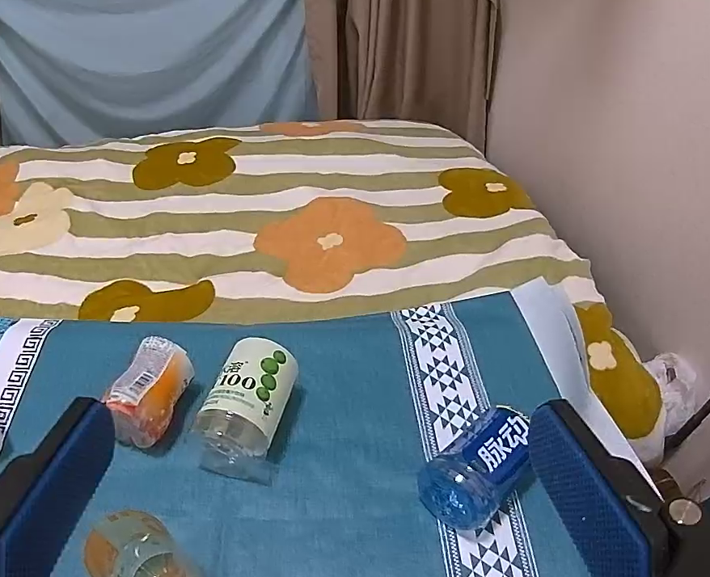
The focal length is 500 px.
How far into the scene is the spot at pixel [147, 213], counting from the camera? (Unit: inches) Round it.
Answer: I'd say 39 inches.
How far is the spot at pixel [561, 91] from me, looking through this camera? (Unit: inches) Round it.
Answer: Looks like 42 inches.
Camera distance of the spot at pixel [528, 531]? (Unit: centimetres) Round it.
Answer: Estimated at 34 centimetres.
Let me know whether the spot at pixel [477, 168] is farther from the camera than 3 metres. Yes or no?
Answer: no
